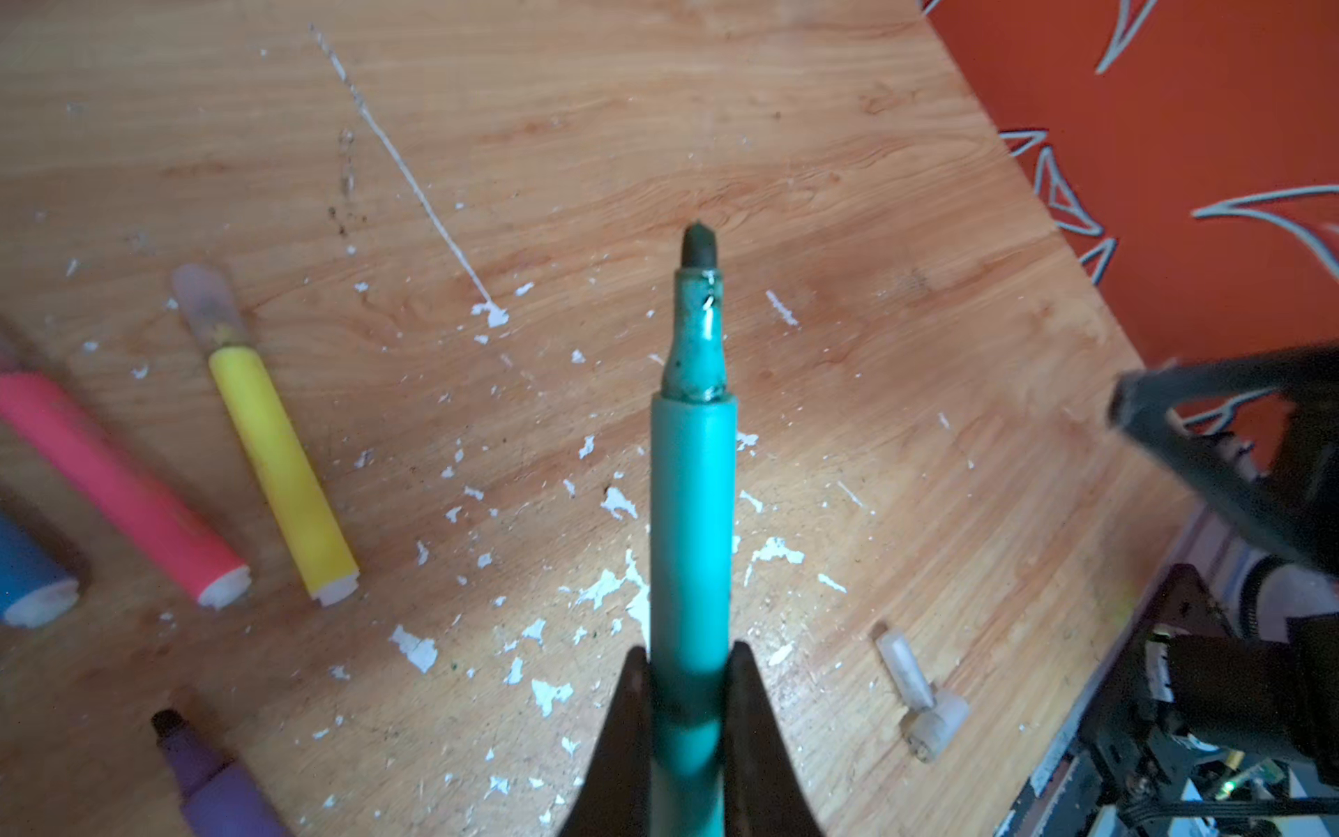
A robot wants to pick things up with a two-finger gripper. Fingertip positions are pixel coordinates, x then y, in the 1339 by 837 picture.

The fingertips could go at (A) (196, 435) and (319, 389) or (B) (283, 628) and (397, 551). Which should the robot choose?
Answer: A

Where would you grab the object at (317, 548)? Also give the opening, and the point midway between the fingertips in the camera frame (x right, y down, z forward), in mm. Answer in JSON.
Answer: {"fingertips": [[206, 451], [323, 406]], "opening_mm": 38, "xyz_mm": [-162, 9, 184]}

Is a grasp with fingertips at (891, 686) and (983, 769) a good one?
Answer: No

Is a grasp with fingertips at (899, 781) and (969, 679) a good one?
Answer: Yes

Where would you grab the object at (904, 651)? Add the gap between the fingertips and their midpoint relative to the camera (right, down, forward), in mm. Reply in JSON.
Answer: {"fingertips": [[861, 617], [956, 761]], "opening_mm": 86, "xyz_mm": [123, 145, 254]}

